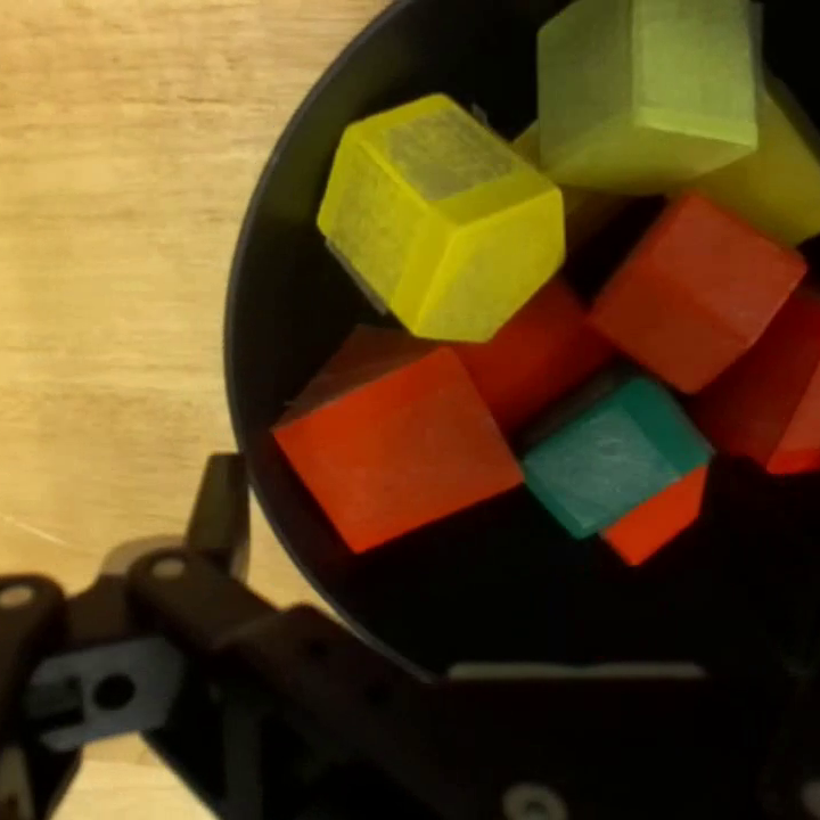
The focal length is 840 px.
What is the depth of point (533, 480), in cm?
19.4
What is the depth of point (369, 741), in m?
0.077
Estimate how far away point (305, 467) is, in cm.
18.9
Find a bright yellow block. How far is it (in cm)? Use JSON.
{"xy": [443, 215], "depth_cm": 15.6}
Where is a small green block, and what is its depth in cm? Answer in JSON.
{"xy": [614, 454], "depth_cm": 18.7}
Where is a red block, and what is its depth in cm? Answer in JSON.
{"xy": [402, 449], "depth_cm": 18.8}
